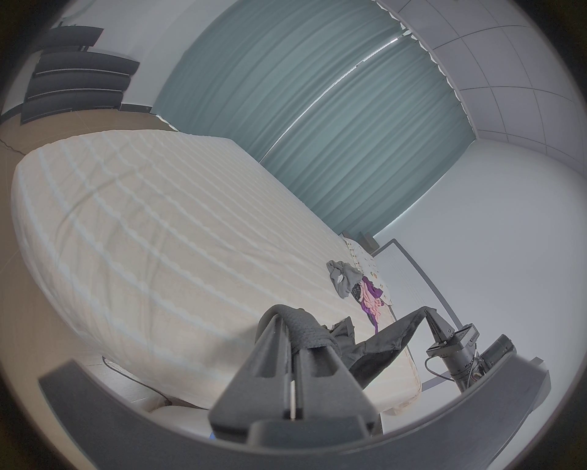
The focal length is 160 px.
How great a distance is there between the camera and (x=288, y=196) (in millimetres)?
1260

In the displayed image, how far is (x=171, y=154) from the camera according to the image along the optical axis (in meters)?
0.482

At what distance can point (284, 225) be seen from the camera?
79.9 centimetres

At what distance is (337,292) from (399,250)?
48.96 inches

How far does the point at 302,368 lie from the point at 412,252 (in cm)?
181.6

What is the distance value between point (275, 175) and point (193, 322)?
166.0cm

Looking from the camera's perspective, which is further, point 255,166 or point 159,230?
point 255,166

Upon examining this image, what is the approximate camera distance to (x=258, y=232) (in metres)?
0.583

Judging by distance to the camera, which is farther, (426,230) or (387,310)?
(426,230)

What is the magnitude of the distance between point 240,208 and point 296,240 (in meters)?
0.318

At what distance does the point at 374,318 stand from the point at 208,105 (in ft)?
7.918

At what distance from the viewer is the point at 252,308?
0.344m

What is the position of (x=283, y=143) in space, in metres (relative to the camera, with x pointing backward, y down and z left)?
(-1.504, -0.946, 0.097)

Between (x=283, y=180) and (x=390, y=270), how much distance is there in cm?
149.6

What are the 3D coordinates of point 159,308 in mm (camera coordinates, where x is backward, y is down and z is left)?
(-200, 122, 222)

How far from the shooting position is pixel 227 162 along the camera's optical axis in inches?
32.57

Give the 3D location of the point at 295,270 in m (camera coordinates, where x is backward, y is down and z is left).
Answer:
(-0.594, 0.134, -0.008)

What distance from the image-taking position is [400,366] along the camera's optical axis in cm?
63.6

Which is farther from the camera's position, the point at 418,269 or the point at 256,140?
the point at 256,140

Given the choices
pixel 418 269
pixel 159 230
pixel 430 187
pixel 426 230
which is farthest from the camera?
pixel 430 187

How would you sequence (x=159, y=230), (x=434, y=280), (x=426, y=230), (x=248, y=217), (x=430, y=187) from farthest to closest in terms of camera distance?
(x=430, y=187) → (x=426, y=230) → (x=434, y=280) → (x=248, y=217) → (x=159, y=230)

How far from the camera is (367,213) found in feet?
6.180

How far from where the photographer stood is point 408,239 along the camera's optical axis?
1.515 m
